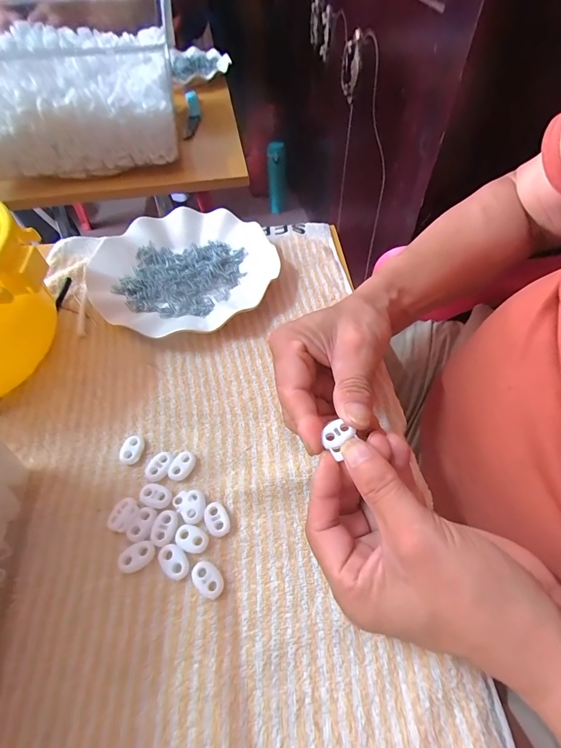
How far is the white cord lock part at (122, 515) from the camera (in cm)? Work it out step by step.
Edges: (133, 498), (111, 531)
Real span ~ 2.6 cm
Span in pixels = sqrt((133 - 111)**2 + (531 - 498)**2) = 40 px
Focal length ~ 360 px
Distance from the camera = focal length * real span / span in pixels = 360 * 2.6 / 40 = 23.4 cm
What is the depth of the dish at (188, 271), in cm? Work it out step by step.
Edges: (85, 283), (281, 261)
Real span ~ 20.4 cm
Span in pixels = sqrt((281 - 85)**2 + (283 - 261)**2) = 197 px
Distance from the camera = focal length * real span / span in pixels = 360 * 20.4 / 197 = 37.3 cm
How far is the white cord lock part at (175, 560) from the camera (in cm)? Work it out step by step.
Edges: (174, 543), (174, 580)
Real span ~ 2.3 cm
Span in pixels = 580 - 543 = 37 px
Distance from the camera = focal length * real span / span in pixels = 360 * 2.3 / 37 = 22.4 cm
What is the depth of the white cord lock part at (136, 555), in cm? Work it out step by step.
Edges: (118, 568), (154, 546)
Real span ~ 2.7 cm
Span in pixels = sqrt((154 - 118)**2 + (568 - 546)**2) = 42 px
Distance from the camera = focal length * real span / span in pixels = 360 * 2.7 / 42 = 23.1 cm
